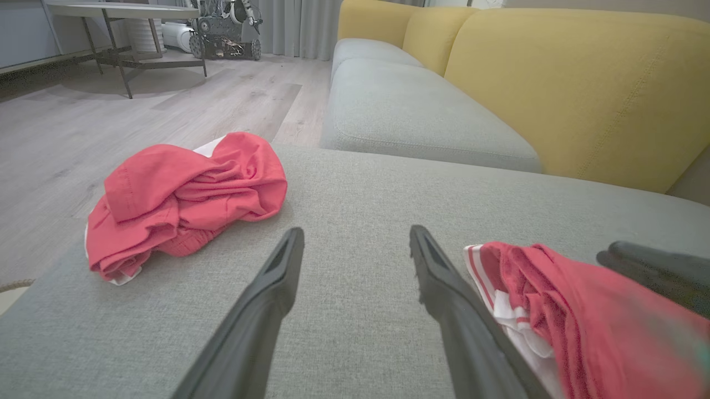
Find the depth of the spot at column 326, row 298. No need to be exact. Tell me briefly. Roughly 0.22 metres from the viewpoint.
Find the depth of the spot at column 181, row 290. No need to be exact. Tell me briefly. Roughly 0.22 metres from the viewpoint.
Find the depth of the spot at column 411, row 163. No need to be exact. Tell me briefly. Roughly 0.45 metres from the viewpoint.
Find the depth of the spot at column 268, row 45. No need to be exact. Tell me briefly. Roughly 3.31 metres from the viewpoint.
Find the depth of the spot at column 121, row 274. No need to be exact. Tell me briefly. Roughly 0.21 metres from the viewpoint.
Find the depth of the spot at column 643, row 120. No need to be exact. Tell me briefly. Roughly 0.55 metres from the viewpoint.
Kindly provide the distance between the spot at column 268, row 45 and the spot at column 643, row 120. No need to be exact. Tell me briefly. Straight line: 3.74 metres.
